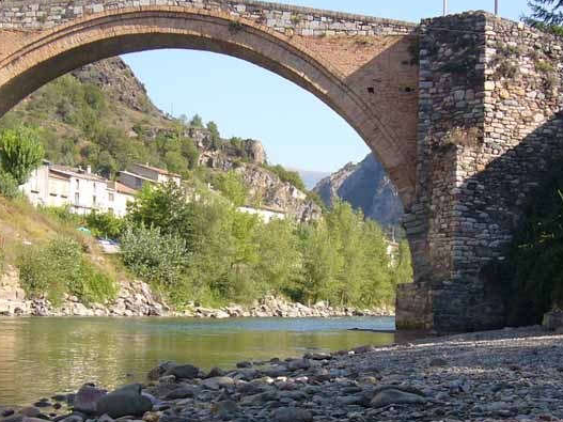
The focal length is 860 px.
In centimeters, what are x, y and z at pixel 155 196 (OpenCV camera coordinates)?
(-534, -59, 3665)

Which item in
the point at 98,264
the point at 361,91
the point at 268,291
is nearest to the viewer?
the point at 361,91

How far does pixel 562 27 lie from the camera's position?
933 inches

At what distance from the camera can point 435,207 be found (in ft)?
50.7

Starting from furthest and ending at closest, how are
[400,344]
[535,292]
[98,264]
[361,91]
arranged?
[98,264]
[361,91]
[535,292]
[400,344]

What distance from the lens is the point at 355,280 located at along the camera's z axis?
4649cm

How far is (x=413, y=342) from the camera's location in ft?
38.5

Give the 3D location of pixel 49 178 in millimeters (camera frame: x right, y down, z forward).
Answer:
(-15369, -2046, 57491)

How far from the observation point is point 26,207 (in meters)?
34.1

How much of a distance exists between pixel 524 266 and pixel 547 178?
1.89 meters

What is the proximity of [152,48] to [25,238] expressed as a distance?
1080cm

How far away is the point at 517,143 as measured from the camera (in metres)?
15.0

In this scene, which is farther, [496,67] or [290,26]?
[290,26]

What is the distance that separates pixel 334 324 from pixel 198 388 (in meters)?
19.3

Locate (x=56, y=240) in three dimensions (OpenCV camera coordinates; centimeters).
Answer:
(-724, 99, 2763)

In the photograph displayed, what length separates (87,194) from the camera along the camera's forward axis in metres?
61.8

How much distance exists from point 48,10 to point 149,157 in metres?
60.8

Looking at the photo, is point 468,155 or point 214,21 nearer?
point 468,155

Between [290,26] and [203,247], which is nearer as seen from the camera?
[290,26]

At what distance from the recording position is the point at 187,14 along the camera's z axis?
18679 mm

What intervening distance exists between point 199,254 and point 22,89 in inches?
581

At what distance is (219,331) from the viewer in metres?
17.7

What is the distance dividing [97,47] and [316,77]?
5067 mm
